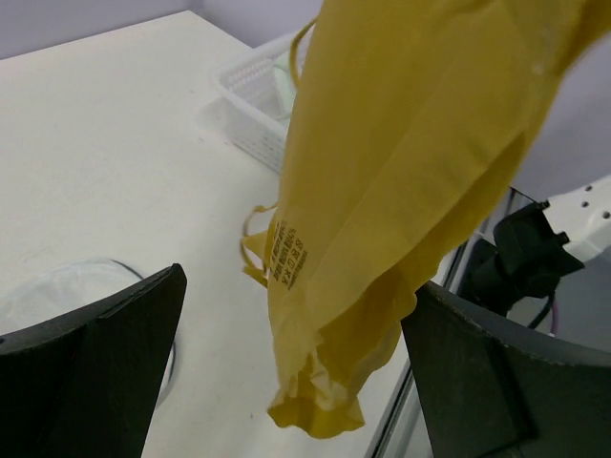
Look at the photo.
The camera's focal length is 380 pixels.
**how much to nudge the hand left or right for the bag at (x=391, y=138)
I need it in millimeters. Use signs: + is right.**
27

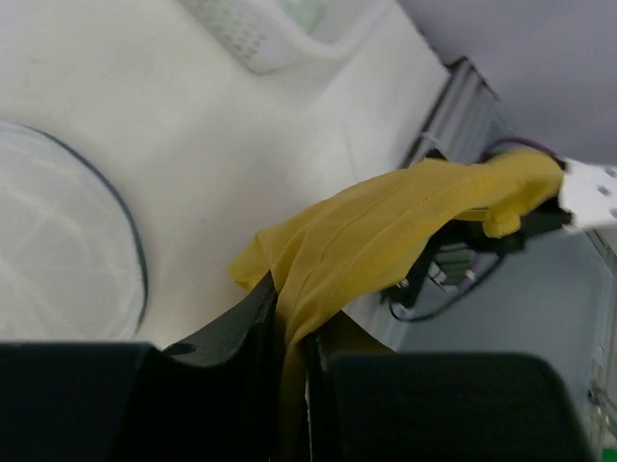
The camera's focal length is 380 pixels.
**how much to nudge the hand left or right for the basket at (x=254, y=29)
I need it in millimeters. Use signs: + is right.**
-37

